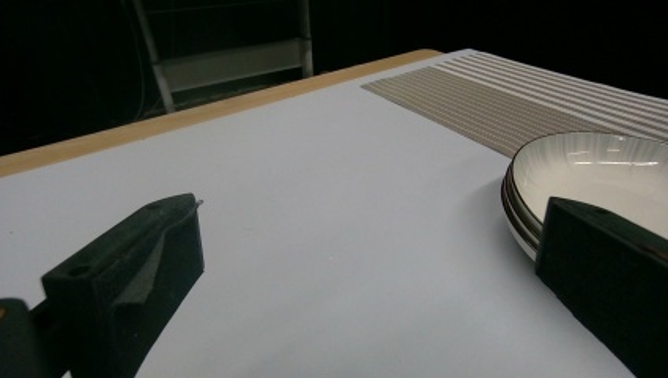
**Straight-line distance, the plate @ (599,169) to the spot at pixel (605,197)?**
My estimate is 2.8 cm.

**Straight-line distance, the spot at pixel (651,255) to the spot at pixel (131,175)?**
My estimate is 37.5 cm.

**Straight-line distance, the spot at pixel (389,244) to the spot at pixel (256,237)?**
My estimate is 10.4 cm.

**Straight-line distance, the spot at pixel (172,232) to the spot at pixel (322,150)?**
My estimate is 30.2 cm.

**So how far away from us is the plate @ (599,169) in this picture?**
Maybe 29.8 cm.

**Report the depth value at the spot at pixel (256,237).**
The depth is 26.8 cm.

